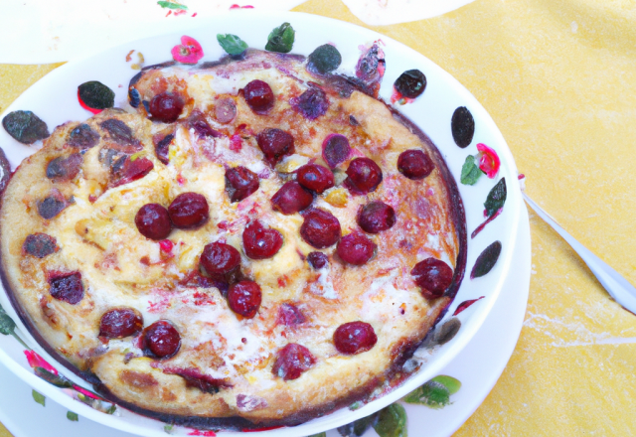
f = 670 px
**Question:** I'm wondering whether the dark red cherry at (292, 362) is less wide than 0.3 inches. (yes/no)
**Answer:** No.

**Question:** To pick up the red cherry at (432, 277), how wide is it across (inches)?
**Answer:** 0.7 inches.

